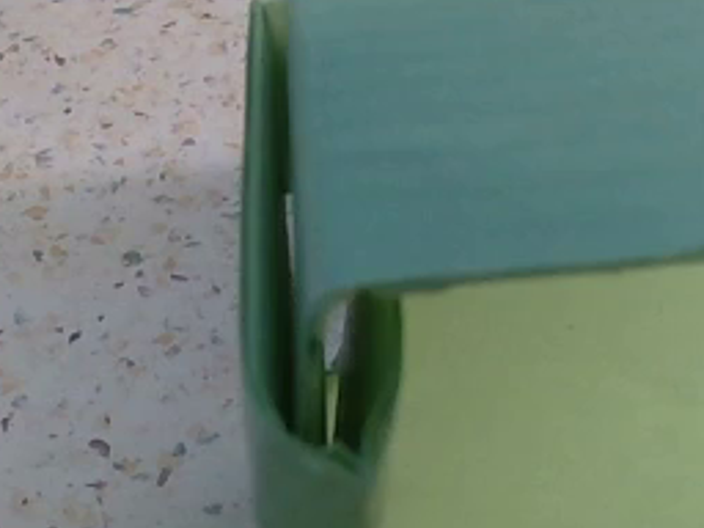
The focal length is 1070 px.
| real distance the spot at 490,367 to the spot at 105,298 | 0.10 m |
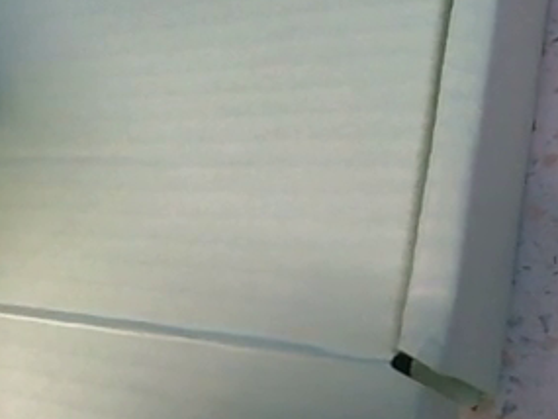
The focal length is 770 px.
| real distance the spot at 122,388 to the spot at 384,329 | 0.04 m |
